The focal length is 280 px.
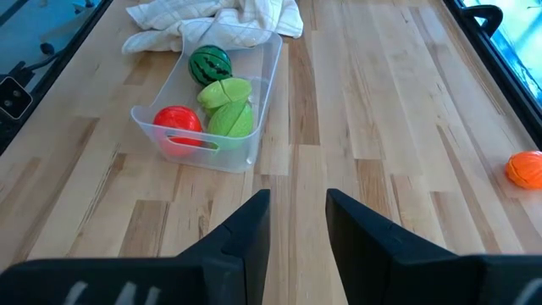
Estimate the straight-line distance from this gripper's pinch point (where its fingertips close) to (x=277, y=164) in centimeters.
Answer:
24.4

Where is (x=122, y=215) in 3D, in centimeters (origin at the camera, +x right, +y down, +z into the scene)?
(-17.0, 6.8, 30.3)

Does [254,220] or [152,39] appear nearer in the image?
[254,220]

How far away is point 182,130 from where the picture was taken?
28.4 centimetres

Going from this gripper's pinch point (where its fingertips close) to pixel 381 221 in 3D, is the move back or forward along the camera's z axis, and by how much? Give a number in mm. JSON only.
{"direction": "back", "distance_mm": 34}

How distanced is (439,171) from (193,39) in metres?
0.40

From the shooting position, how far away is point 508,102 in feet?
1.46

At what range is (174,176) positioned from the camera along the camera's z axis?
0.33 meters

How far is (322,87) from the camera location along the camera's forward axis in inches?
17.31

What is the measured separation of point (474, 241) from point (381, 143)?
0.16 metres

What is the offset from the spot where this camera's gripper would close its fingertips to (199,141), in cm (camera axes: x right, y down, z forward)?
(-9.5, -3.2, 19.5)

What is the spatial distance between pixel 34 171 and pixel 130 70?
19.8cm

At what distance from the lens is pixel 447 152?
381 millimetres

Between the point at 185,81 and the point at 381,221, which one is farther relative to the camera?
the point at 185,81

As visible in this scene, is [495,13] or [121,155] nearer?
[121,155]

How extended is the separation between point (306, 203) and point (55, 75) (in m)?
0.43

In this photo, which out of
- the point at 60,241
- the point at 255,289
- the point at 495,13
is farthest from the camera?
the point at 495,13

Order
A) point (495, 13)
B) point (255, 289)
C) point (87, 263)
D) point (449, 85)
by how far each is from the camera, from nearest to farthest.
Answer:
point (87, 263) → point (255, 289) → point (449, 85) → point (495, 13)

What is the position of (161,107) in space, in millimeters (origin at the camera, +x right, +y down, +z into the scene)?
(-165, -68, 396)

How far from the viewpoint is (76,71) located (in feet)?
1.40

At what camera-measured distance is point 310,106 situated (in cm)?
41.5

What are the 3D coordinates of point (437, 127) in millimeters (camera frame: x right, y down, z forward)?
(240, -40, 405)

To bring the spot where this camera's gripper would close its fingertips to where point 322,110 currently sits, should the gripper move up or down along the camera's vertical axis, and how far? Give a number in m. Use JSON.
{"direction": "up", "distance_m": 0.084}

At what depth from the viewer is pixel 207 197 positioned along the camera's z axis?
0.32 meters

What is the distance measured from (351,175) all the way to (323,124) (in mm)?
87

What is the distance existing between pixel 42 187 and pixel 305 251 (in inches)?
12.20

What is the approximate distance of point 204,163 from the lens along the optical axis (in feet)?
1.11
